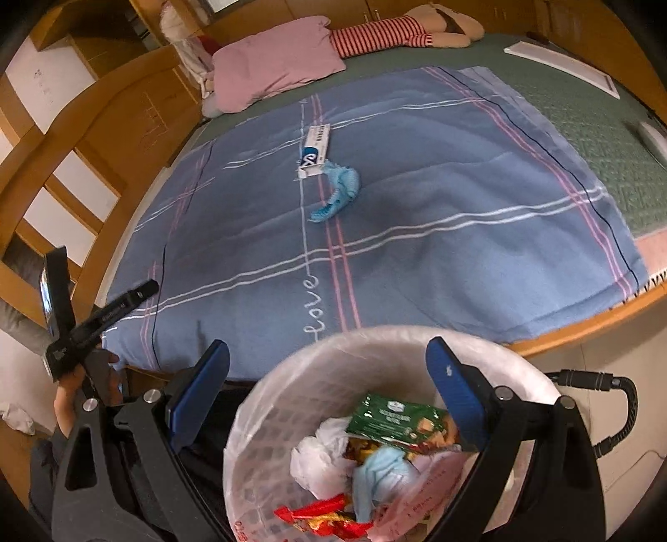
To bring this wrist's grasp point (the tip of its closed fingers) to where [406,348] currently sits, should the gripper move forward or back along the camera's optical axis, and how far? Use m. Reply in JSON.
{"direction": "forward", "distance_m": 0.028}

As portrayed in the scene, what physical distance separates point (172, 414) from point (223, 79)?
3.487ft

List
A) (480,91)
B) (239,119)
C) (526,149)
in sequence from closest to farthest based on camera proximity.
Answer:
1. (526,149)
2. (480,91)
3. (239,119)

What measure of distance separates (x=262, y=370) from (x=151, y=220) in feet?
1.801

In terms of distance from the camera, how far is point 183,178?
1.966 ft

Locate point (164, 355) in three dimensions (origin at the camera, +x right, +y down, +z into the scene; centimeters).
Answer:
(-25.2, 12.9, 31.5)

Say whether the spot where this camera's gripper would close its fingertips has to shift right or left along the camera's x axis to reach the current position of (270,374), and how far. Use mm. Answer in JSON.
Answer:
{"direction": "left", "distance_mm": 51}

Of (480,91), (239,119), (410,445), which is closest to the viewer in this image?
(410,445)

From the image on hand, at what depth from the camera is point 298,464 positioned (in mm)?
201

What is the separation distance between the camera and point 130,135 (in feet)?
1.781

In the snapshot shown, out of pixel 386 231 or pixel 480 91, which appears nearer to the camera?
pixel 386 231

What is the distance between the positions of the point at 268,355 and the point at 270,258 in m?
0.123

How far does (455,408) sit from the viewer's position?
0.261ft

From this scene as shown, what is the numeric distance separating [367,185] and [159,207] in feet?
1.866

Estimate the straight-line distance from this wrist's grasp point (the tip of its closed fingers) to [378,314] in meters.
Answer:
0.118

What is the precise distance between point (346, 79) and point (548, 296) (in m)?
0.756

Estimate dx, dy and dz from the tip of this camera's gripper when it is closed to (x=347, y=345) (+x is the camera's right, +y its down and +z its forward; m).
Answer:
(0.011, 0.016, 0.045)

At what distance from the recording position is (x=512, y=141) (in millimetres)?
286

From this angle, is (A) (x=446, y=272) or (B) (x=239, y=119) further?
(B) (x=239, y=119)

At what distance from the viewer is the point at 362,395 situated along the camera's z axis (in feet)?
0.832

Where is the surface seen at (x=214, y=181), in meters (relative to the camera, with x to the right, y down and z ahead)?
(-0.255, -0.198, 0.503)

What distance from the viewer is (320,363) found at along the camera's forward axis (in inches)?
7.26

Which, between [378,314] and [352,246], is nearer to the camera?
[378,314]

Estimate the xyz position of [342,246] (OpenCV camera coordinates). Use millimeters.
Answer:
(13, -28, 294)

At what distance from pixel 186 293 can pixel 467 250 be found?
0.384 metres

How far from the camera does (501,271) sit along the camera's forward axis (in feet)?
0.699

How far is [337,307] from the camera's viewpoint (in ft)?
0.841
